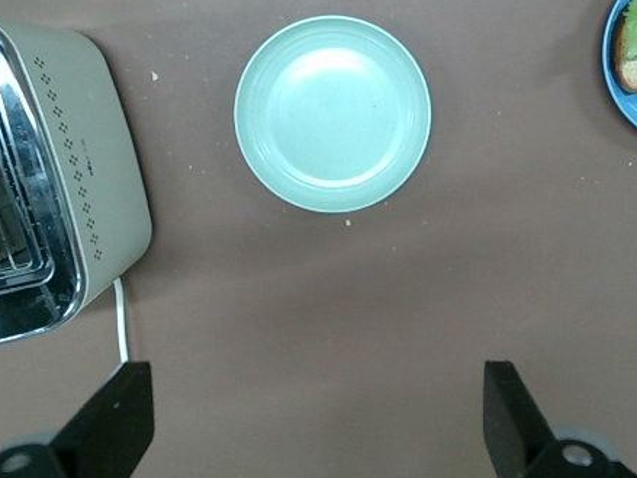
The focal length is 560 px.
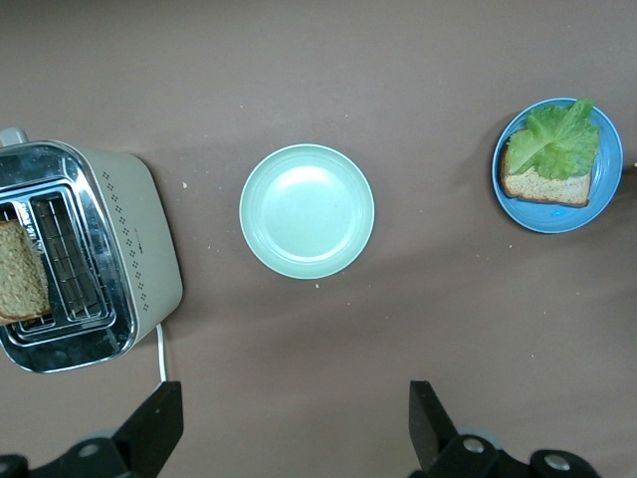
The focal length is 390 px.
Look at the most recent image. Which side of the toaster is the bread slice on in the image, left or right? right
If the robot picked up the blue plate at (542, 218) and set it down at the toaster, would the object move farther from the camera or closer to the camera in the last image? closer
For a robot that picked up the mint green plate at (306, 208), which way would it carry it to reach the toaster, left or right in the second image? left
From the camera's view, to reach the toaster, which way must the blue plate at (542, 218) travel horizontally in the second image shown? left
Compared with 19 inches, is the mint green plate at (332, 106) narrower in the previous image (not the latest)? Yes.
